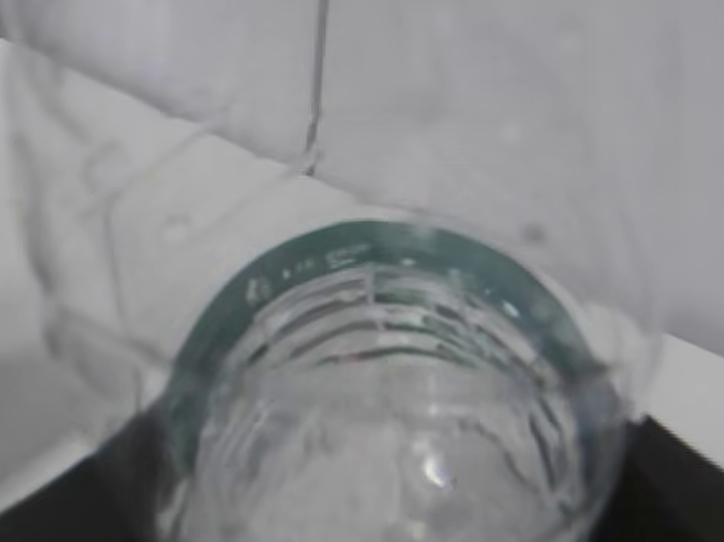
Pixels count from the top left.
[request] Distance from the spot at pixel [687, 233] to the spot at pixel [43, 395] in millimeters?
[reply] 312 millimeters
[request] Roughly how far is the spot at pixel [661, 6] from the spot at pixel [6, 315] in the actual scene in millimeters?
[reply] 340 millimeters
[request] From the camera, how far is the spot at pixel [687, 233] in millimeters?
[reply] 352 millimeters
[request] Find the depth of the spot at pixel [671, 394]. I need it in millimeters.
[reply] 330 millimeters
[request] Quick one: depth of the spot at pixel [714, 311] in millimeters?
[reply] 362 millimeters
[request] Roughly how far is the spot at pixel [671, 394] from the spot at pixel [2, 485] in the actual scene in millimeters?
[reply] 285 millimeters
[request] Camera distance of the spot at pixel [6, 315] in millimeters?
[reply] 347 millimeters
